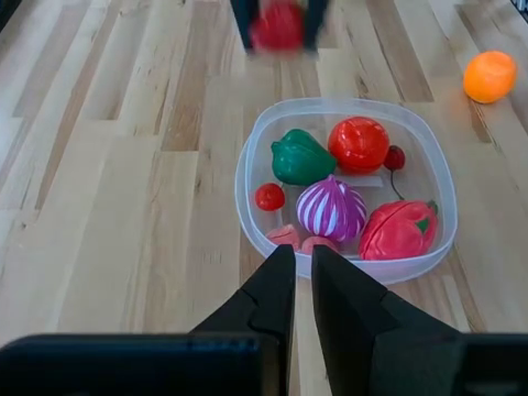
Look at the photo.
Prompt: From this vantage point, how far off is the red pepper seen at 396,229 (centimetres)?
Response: I'd say 26.7 cm.

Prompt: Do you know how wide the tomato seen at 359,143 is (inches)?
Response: Around 2.2 in across.

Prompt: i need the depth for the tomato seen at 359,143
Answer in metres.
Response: The tomato seen at 359,143 sits about 0.310 m away.

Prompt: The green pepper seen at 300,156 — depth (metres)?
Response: The camera is 0.309 m from the green pepper seen at 300,156.

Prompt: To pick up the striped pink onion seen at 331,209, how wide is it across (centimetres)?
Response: I'd estimate 5.6 cm.

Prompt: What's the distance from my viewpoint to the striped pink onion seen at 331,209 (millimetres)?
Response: Estimated at 282 mm.

